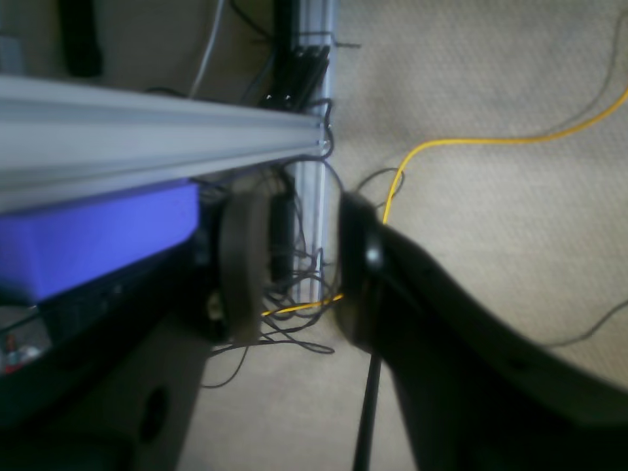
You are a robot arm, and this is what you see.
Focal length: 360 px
1. Could you work out the distance between the point at (159,170) and the point at (427,59), in inches?
About 25.6 inches
2. depth of the point at (198,131)
I need it in inches.
About 13.2 inches
3. Depth reading at the point at (249,120), in inches?
About 17.4 inches
4. How far does the point at (307,27) lie from the point of view of this shot, in inches?
About 29.3 inches
5. Is the point at (453,225) less than 20 inches away from where the picture was taken?
No
6. depth of the point at (427,59)
I need it in inches.
About 29.0 inches
7. What's the range from the camera to the point at (566,211), in inches?
About 29.6 inches
8. Need depth of the point at (159,170) from the camera. I need it in inches.
About 11.3 inches
